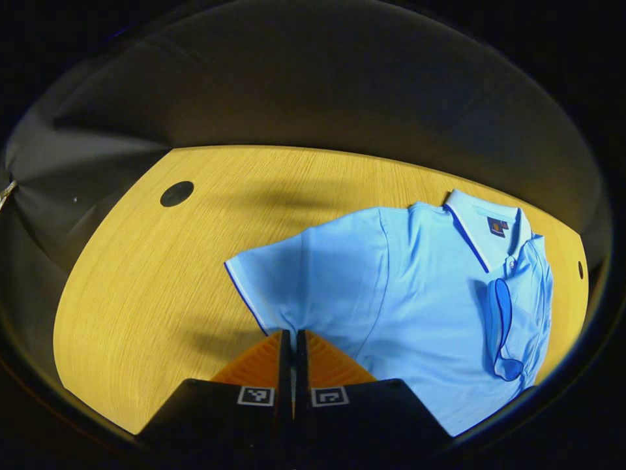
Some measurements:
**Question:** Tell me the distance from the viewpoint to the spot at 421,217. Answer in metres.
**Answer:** Roughly 0.213 m

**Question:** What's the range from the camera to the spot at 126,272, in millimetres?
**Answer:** Roughly 177 mm

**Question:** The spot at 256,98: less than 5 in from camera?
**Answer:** No

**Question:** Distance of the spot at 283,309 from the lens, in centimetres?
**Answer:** Roughly 15.8 cm

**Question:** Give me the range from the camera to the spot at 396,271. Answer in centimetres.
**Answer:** Roughly 17.7 cm

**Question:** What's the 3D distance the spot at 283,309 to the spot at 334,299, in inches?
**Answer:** Roughly 1.7 in

